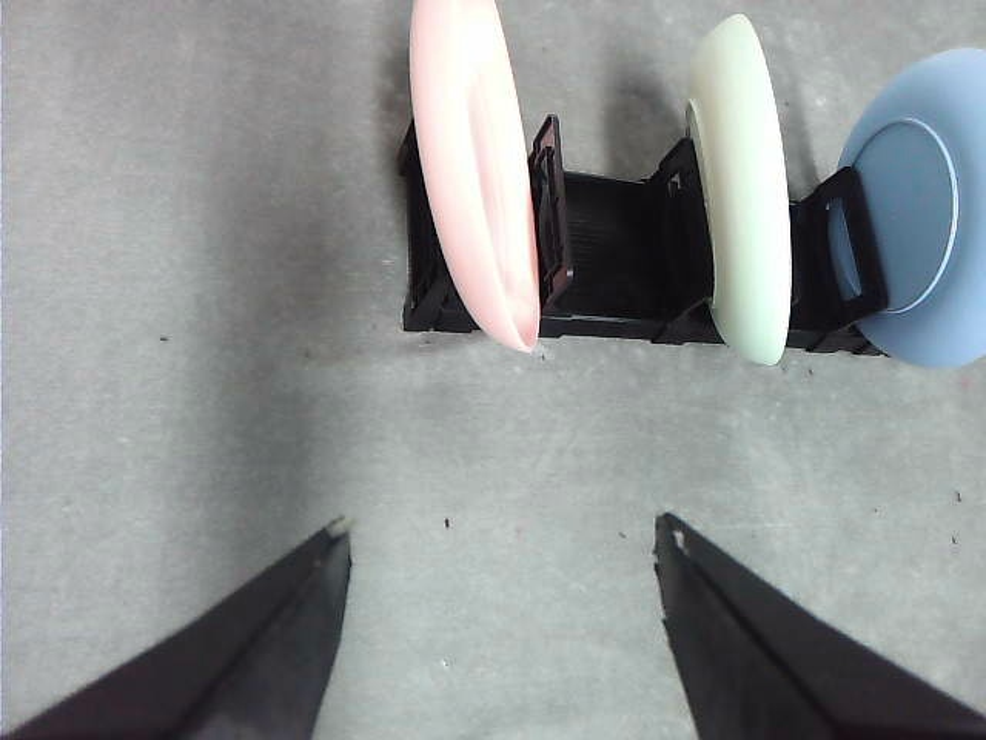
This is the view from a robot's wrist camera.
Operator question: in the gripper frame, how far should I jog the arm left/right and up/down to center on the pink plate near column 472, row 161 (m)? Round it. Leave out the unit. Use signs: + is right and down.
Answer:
[-0.01, -0.05]
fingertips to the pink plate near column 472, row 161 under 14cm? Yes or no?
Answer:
No
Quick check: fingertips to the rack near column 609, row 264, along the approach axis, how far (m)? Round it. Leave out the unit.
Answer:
0.36
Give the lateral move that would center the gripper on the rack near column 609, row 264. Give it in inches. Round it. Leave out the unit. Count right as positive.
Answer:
+3
